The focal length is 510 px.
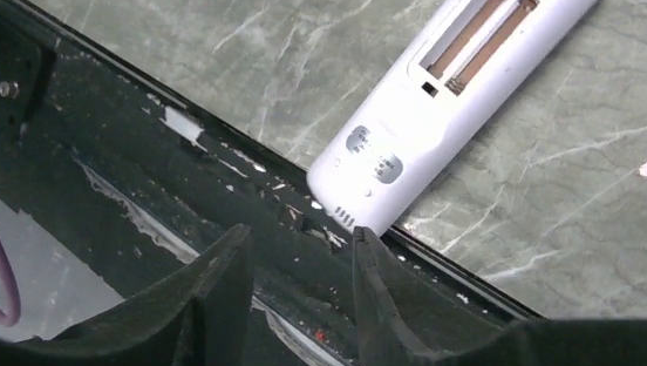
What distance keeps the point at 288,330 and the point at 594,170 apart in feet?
0.520

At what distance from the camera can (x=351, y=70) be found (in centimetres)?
24.2

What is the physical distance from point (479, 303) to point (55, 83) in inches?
11.51

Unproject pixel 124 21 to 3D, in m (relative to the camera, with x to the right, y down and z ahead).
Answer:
(-0.121, -0.098, 0.305)

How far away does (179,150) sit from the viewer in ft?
0.947

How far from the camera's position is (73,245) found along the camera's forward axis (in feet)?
1.062

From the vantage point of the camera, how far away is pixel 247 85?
10.56 inches

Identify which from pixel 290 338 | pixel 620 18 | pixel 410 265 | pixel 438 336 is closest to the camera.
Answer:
pixel 438 336

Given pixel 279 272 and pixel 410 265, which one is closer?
pixel 410 265

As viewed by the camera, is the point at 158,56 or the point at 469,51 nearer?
the point at 469,51

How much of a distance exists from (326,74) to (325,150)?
0.040m

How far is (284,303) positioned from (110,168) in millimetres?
141

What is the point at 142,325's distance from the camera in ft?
0.256

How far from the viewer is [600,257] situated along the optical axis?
200 millimetres

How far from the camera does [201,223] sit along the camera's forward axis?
284mm

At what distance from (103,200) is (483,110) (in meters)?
0.228

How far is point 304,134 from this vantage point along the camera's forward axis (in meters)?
0.255

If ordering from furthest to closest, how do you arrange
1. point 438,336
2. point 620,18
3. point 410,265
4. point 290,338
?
point 290,338 → point 410,265 → point 620,18 → point 438,336

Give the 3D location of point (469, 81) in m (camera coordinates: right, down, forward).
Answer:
(0.058, -0.040, 0.200)

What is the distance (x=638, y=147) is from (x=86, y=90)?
0.302 meters

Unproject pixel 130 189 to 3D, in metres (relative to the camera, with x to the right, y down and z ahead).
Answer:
(-0.116, 0.004, 0.305)

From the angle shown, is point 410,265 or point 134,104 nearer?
point 410,265

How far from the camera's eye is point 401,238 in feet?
0.775
